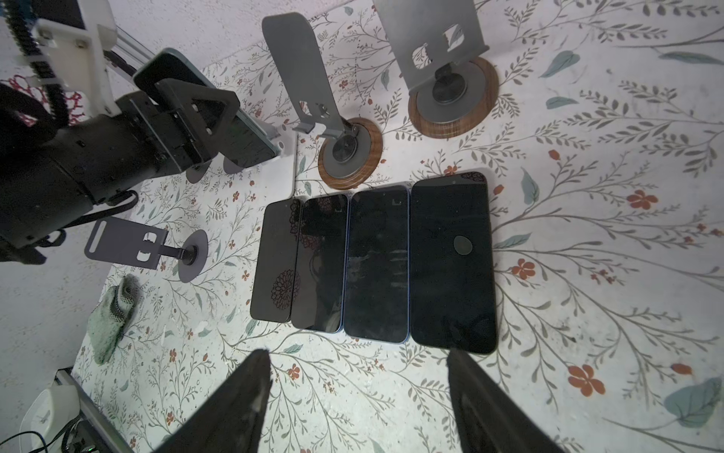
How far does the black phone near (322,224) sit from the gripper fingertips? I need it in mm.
222 millimeters
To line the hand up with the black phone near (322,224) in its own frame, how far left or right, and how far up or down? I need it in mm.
41 millimeters left, then 55 millimeters down
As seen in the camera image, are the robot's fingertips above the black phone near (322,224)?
no
